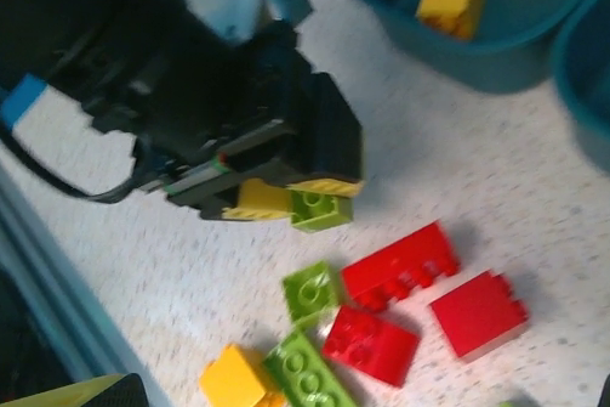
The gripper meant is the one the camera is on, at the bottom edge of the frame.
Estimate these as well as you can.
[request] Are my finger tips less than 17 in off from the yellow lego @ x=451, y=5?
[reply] Yep.
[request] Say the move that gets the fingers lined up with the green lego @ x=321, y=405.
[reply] Left by 1.1 in, down by 5.6 in.
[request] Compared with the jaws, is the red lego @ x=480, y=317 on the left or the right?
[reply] Right.
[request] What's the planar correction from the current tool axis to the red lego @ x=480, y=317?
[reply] Right by 2.2 in, down by 3.0 in.
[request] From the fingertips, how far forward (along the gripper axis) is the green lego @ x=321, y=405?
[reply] 5.1 in.
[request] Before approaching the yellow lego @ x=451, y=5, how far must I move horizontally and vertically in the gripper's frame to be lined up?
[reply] Right by 2.1 in, up by 2.5 in.
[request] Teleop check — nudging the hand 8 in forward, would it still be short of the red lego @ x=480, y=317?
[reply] Nope.
